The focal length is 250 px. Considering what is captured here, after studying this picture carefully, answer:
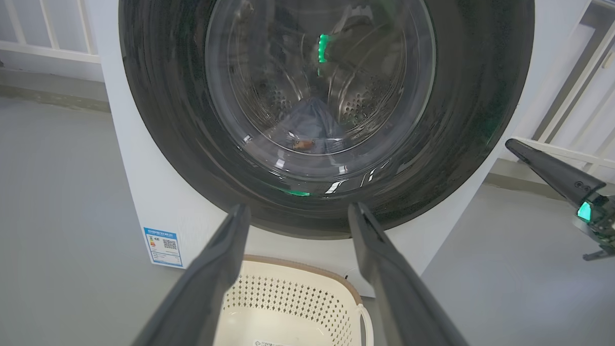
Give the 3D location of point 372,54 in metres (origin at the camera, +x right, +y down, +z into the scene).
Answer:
(0.084, -0.154, 0.318)

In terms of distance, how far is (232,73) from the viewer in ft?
1.103

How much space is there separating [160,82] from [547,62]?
470mm

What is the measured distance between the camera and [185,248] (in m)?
0.507

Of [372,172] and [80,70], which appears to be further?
[80,70]

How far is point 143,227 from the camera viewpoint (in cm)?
48.2

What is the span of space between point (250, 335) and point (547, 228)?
113.6 centimetres

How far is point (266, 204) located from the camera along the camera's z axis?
388mm

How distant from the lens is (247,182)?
379mm

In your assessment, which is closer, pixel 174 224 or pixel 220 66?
pixel 220 66

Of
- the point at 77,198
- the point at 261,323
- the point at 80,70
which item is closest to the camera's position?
the point at 261,323

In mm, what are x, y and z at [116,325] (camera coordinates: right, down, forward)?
(-353, 282, 445)

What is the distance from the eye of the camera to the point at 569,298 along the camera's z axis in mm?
657

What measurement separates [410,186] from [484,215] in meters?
0.804

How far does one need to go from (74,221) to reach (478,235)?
119.3 centimetres

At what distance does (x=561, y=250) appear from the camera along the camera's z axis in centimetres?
83.4

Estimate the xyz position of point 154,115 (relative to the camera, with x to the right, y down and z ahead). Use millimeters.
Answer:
(-197, -74, 312)

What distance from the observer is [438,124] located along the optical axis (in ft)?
1.012

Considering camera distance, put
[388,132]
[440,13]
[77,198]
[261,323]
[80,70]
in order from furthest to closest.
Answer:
[80,70], [77,198], [261,323], [388,132], [440,13]

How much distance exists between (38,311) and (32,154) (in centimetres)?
65.0

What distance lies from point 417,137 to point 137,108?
14.59 inches

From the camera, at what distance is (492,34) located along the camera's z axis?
242 mm
